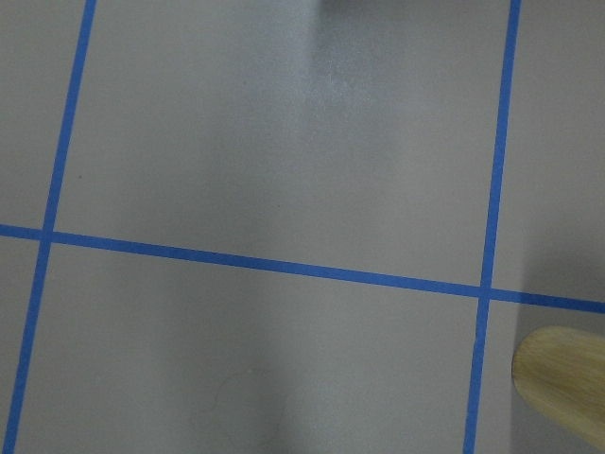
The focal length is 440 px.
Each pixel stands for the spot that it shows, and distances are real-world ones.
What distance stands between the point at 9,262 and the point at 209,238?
0.589ft

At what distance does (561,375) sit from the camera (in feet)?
1.130

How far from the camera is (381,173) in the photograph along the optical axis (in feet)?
1.318

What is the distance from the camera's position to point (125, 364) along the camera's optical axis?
387mm

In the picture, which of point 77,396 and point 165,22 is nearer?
point 77,396

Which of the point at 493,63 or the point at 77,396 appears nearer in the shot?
the point at 77,396

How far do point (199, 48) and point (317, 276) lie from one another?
0.238m

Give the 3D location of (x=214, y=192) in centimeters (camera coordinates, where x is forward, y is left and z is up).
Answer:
(39.8, 8.2, 3.0)

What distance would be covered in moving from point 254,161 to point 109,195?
0.444 feet

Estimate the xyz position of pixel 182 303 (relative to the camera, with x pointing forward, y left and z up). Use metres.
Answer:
(0.391, 0.108, -0.069)

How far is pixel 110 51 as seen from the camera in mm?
406

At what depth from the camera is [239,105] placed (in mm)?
404

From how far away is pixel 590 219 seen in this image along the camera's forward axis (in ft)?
1.316

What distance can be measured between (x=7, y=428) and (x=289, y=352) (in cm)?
25.6

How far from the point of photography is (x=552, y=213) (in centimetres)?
40.1

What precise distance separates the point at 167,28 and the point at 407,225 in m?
0.288

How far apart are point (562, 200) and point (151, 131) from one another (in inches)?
15.09

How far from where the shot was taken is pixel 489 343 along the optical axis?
1.288 ft

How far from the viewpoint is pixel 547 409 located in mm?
360

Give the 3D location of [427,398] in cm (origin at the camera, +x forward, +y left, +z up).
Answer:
(38.9, -11.0, -15.4)
